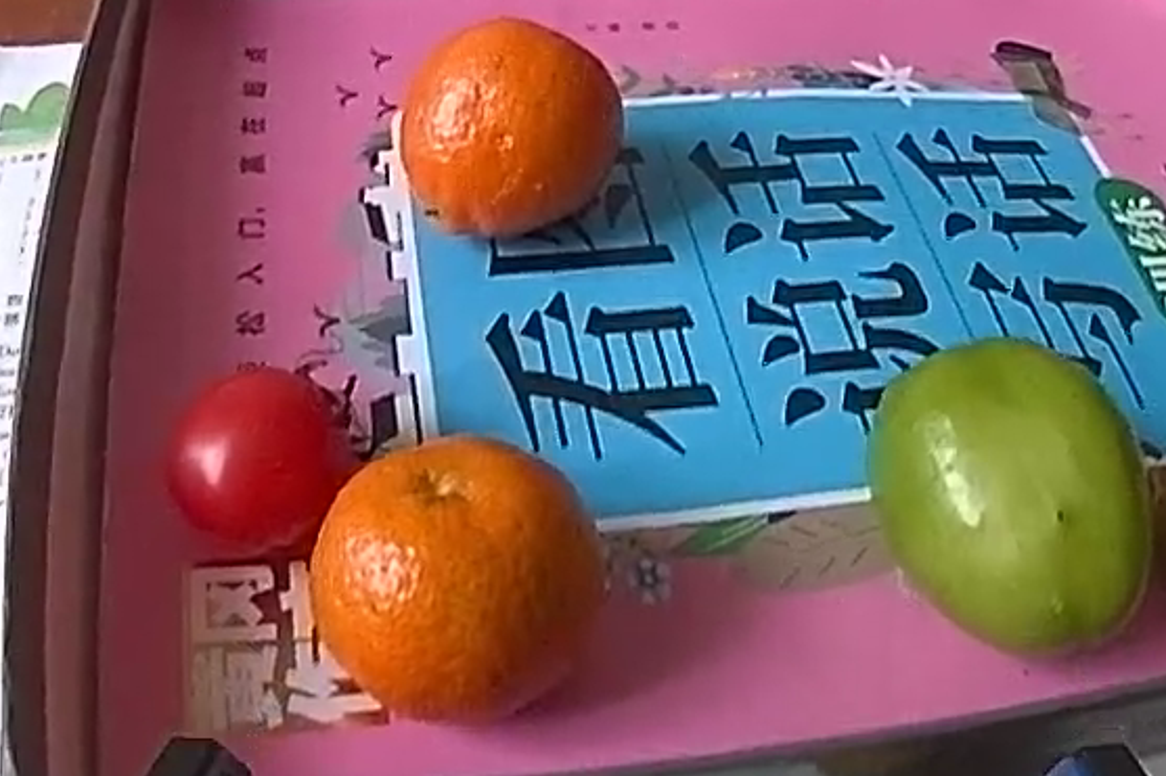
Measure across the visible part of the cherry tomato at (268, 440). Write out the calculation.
Actual size ~ 3.0 cm
Edge pixels: (208, 544), (305, 378)
Size in pixels = sqrt((305 - 208)**2 + (544 - 378)**2) = 192 px
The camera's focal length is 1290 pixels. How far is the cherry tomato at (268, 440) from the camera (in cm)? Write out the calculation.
Depth = focal length * actual size / size in pixels = 1290 * 3.0 / 192 = 20.2 cm
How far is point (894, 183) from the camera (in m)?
0.284
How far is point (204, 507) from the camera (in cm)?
19.2
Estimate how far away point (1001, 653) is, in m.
0.212
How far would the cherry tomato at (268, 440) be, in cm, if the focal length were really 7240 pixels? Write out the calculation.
Depth = focal length * actual size / size in pixels = 7240 * 3.0 / 192 = 113.1 cm
